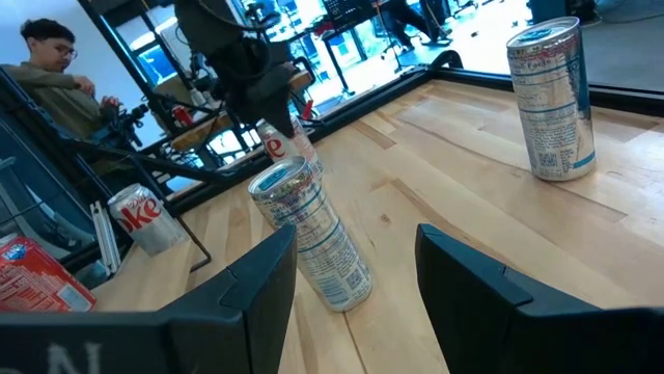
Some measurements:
Is the red can at x=39, y=287 located at the right of the gripper, in this picture? Return JSON.
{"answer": false}
gripper pushed 30 centimetres where it points... still short of the red can at x=39, y=287? Return JSON.
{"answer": false}
